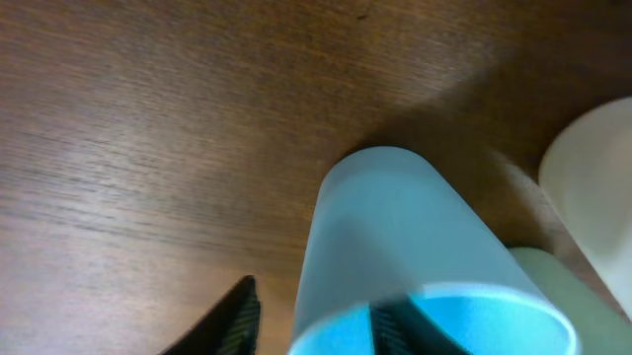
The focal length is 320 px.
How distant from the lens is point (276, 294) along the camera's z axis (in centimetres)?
20.2

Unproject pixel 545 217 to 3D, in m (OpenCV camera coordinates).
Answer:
(0.118, 0.020, 0.164)

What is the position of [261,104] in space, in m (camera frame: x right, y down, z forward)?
(-0.024, -0.031, 0.134)

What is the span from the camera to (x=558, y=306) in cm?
14.0

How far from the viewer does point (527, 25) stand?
11.5 centimetres

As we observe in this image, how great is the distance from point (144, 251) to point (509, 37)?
8.12 inches

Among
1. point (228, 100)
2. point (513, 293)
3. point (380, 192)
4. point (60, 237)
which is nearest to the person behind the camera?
point (513, 293)

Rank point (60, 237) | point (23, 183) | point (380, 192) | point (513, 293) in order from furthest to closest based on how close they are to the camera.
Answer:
point (60, 237) → point (23, 183) → point (380, 192) → point (513, 293)

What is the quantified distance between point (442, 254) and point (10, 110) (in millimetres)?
181

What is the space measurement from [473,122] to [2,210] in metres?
0.240

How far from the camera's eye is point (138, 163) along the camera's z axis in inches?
5.95

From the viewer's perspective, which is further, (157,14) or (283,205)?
(283,205)

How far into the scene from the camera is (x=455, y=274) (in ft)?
0.231

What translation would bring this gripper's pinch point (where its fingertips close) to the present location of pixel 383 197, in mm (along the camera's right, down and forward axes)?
(21, -28, 5)

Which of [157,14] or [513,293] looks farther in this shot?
[157,14]

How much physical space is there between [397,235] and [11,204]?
20.0 cm

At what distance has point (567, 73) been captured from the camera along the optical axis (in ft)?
0.408

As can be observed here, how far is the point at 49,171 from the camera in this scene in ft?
0.507

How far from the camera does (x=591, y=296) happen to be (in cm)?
14.6

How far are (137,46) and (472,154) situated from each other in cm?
14.7

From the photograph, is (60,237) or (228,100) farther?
(60,237)

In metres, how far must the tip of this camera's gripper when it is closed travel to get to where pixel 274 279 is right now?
0.106

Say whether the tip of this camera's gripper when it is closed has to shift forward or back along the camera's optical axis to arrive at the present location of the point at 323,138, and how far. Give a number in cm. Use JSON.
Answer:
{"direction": "forward", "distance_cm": 4.7}

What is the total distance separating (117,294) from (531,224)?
0.825ft

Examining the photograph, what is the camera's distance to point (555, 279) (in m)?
0.153

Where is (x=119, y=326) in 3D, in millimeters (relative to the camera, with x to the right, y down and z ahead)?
(-142, 106, 227)

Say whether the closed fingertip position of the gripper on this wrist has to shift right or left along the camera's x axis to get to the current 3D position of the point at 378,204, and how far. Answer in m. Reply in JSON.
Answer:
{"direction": "right", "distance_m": 0.019}
